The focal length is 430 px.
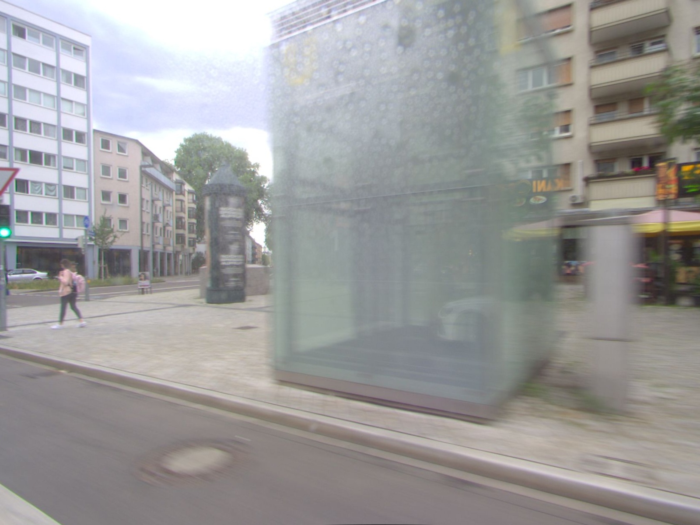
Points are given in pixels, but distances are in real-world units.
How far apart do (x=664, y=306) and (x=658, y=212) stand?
16.2ft

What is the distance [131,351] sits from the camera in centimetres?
781

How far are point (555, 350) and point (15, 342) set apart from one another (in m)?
10.1

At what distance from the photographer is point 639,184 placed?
19.6 m

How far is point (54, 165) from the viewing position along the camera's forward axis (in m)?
45.4

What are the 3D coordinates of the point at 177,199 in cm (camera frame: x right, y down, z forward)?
(-2734, -961, 7051)

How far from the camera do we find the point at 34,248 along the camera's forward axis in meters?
47.9

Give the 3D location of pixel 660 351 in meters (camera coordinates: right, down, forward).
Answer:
(5.45, 1.49, 7.16)

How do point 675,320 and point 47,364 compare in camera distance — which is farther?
point 675,320

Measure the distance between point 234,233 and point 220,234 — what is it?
1.79 ft

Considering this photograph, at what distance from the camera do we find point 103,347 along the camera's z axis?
826cm

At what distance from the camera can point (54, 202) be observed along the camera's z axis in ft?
148

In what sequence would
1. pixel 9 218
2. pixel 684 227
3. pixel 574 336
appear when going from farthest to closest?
pixel 9 218, pixel 684 227, pixel 574 336

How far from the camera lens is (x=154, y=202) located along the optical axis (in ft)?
193

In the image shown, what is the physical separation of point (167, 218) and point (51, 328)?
189 ft

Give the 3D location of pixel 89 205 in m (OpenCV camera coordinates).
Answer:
(-27.55, -5.81, 47.67)

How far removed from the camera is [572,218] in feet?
70.5

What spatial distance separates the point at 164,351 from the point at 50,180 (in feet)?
153

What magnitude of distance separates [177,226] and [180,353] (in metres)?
68.0

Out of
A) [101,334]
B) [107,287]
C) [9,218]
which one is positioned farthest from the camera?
[9,218]

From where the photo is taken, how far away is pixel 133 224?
51.7 metres

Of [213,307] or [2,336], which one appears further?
[213,307]

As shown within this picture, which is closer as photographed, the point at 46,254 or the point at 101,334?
the point at 101,334
